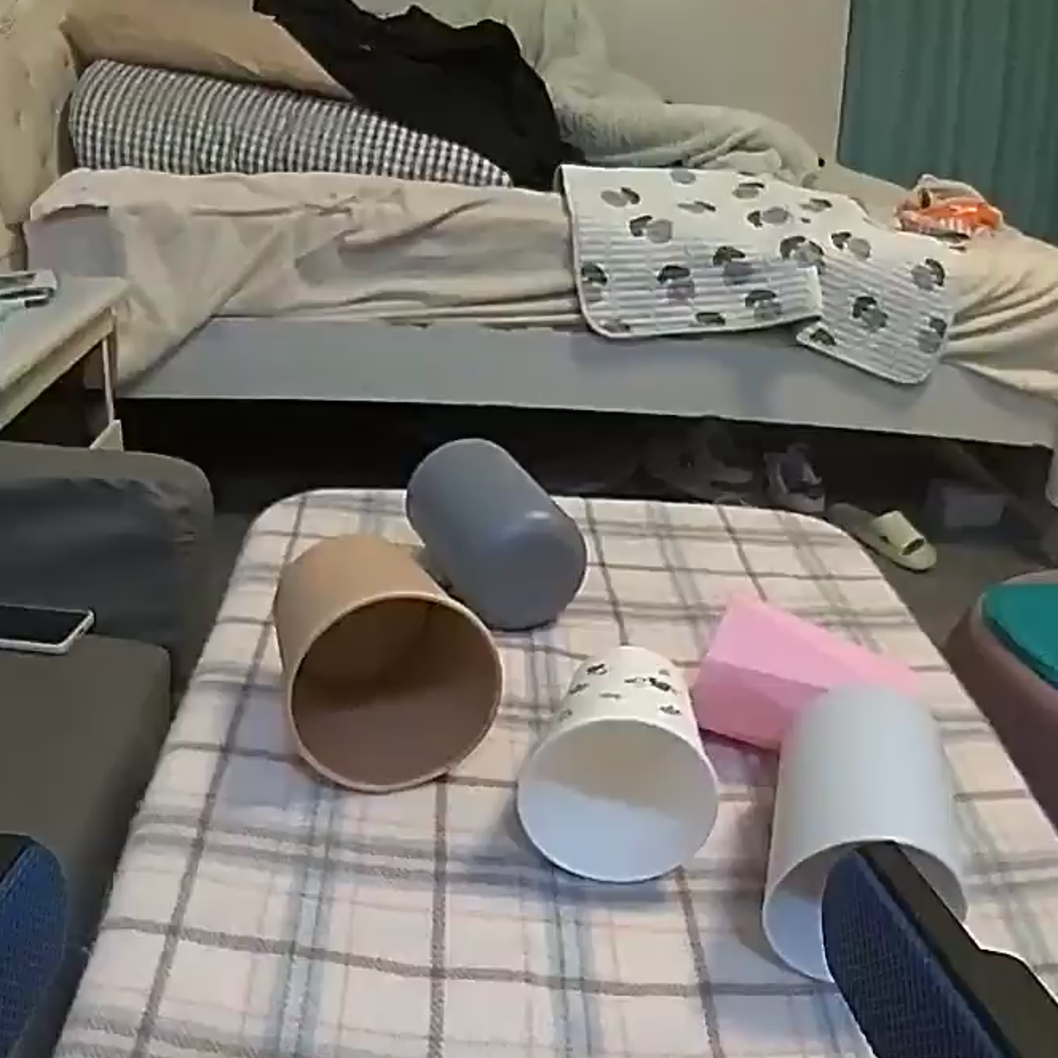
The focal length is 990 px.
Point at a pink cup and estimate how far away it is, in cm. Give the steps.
Position in the image: (790, 683)
Opposite edges: (771, 753), (827, 629)
Span in pixels = √((827 - 771)² + (753 - 629)²) = 136 px
True span ≈ 5.9 cm
Distance = focal length · true span / span in pixels = 990 · 5.9 / 136 = 42.9 cm
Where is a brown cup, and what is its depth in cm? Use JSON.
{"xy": [383, 666], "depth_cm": 45.9}
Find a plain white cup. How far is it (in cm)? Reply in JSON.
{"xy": [860, 808], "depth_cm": 29.3}
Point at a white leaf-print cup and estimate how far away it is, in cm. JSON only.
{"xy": [619, 768], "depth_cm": 33.9}
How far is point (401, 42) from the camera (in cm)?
160.8
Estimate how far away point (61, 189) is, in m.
1.468
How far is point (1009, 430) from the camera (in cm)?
154.5
